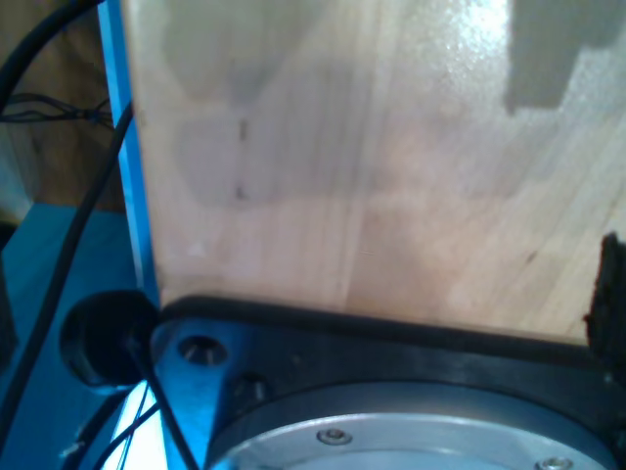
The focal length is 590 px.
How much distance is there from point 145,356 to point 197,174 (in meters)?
0.057

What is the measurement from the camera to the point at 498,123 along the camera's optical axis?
0.100 m

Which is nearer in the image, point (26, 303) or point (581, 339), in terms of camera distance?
point (581, 339)

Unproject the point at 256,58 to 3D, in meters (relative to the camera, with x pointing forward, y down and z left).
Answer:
(0.096, -0.029, 0.009)

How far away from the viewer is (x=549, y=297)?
12.4cm

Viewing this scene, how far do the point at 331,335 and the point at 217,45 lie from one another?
0.066 meters

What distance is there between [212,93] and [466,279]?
63mm

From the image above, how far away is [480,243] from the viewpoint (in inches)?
4.59

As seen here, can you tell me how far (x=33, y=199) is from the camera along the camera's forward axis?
46.93 inches

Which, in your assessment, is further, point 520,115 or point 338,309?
point 338,309

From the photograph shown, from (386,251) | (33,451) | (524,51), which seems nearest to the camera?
(524,51)

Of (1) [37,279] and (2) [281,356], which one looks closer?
(2) [281,356]

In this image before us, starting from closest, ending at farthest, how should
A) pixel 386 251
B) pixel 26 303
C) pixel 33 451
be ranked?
pixel 386 251, pixel 33 451, pixel 26 303

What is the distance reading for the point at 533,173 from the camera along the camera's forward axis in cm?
10.5

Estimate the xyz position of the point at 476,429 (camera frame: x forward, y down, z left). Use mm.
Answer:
(136, 43, -38)

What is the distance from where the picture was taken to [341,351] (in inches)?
5.30

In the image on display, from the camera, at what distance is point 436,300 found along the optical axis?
12.8 centimetres

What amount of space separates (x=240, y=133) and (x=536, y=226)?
58 millimetres

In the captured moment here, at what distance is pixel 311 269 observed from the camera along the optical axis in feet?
0.414

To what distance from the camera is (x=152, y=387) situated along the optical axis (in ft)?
0.475

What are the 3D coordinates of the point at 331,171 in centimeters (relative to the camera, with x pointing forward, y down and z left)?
(10.9, -1.2, -0.4)

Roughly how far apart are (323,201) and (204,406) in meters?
0.072

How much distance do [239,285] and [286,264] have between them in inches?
0.51
